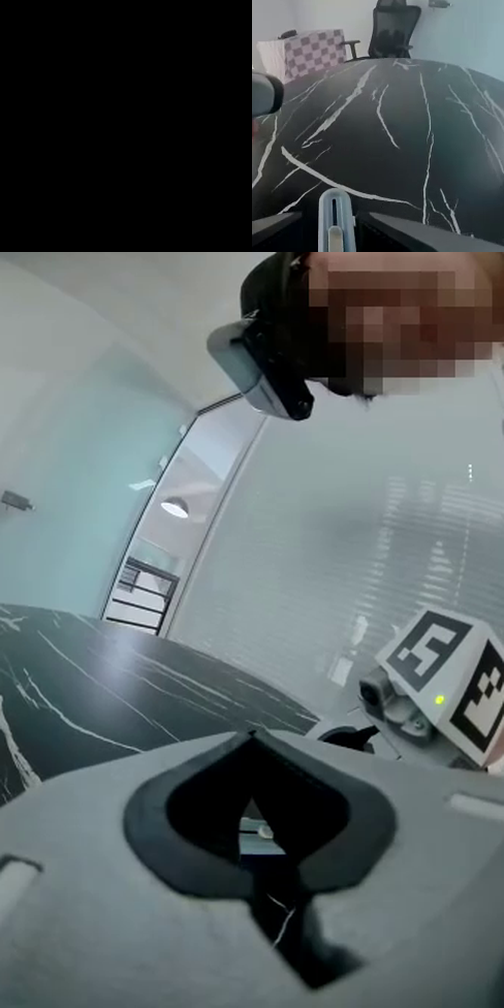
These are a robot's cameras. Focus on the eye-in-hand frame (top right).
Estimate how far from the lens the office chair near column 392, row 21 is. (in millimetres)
~1475 millimetres
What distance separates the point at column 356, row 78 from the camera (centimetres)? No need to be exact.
~40 centimetres
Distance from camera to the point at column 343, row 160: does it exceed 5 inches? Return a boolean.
True
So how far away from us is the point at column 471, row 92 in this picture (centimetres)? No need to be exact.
~36 centimetres
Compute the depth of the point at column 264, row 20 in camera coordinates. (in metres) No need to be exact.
~1.90 metres
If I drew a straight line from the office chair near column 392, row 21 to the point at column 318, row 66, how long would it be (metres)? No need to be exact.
~0.88 metres
